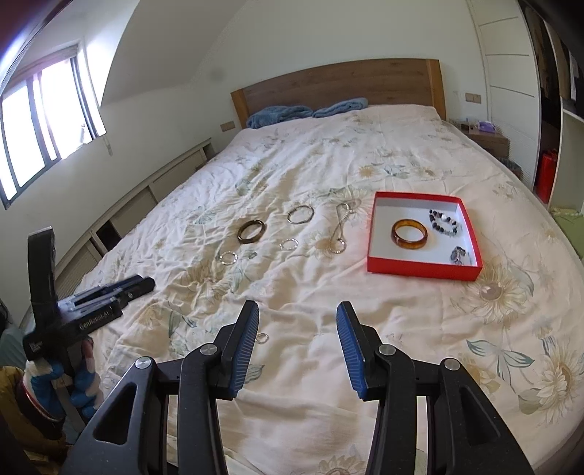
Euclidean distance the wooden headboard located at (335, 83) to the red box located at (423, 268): 179.2 centimetres
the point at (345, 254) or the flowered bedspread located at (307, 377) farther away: the point at (345, 254)
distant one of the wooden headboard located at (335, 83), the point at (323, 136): the wooden headboard located at (335, 83)
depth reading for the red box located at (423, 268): 31.6 centimetres
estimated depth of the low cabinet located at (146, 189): 148.0 centimetres
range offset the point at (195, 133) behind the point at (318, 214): 137.5 centimetres
